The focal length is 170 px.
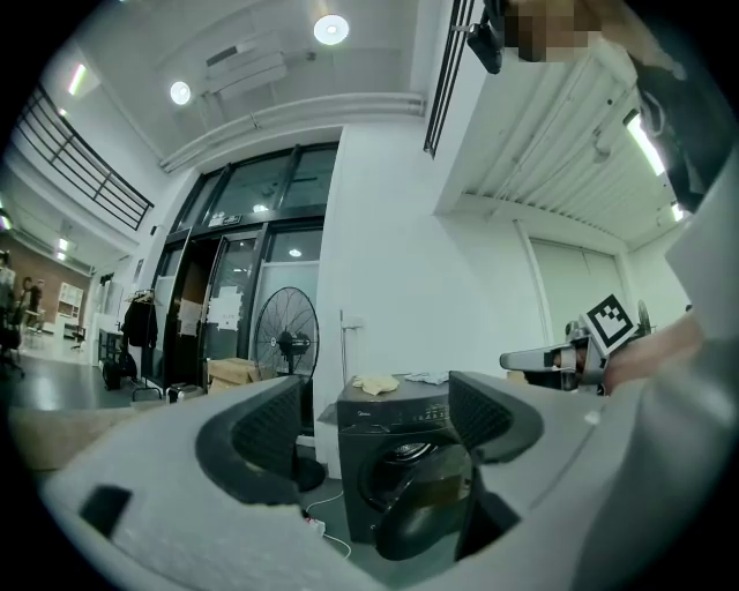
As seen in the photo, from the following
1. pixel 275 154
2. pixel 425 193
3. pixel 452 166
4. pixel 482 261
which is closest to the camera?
pixel 452 166

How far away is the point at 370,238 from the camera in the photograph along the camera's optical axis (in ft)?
5.364

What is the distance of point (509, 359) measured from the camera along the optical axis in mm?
213

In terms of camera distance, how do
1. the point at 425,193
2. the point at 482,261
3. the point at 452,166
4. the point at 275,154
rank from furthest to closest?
the point at 275,154 → the point at 425,193 → the point at 482,261 → the point at 452,166

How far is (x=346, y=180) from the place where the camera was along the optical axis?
6.108 feet

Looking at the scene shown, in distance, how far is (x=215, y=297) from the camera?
5.782 ft

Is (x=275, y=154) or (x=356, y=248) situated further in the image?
(x=275, y=154)

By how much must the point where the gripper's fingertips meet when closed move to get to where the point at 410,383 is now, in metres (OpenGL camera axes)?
(0.177, -0.404, -0.703)

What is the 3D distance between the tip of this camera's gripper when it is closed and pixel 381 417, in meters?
0.620

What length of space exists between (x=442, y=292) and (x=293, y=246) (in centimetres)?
182.0

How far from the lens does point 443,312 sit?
56.93 inches

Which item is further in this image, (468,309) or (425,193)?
(425,193)

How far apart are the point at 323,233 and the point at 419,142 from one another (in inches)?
84.51

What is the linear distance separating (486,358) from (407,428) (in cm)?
117.2

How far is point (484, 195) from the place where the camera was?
1702mm

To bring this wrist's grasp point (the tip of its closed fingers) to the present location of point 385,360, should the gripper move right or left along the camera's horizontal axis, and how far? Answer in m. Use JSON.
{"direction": "right", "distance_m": 0.082}

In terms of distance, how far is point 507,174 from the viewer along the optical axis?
1372 mm

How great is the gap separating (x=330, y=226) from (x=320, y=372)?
136.0 cm

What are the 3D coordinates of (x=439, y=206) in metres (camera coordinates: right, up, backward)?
(0.669, 0.895, -1.614)

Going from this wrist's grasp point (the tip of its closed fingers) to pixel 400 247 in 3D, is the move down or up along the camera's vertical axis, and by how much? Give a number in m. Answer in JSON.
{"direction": "up", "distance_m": 0.488}

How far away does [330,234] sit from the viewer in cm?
164.3

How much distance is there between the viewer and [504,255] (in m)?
1.608

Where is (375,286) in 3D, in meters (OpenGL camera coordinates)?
(0.018, 0.057, -1.505)

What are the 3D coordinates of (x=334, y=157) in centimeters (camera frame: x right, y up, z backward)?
(-68.6, 236.1, -253.7)

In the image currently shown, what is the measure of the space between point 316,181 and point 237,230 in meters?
1.385

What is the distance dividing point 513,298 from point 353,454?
1.845m
